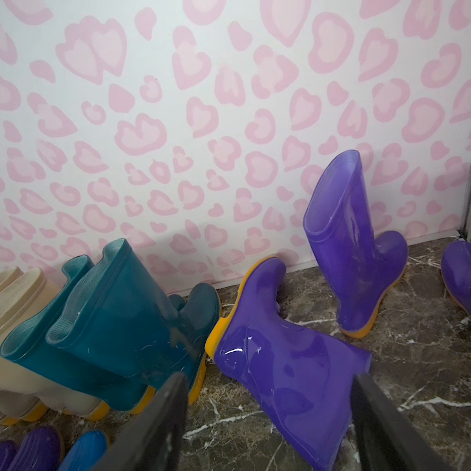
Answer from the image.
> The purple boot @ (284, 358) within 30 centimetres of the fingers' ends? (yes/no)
No
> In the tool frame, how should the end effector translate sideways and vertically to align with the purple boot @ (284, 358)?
Right 2.8 centimetres, down 28.3 centimetres
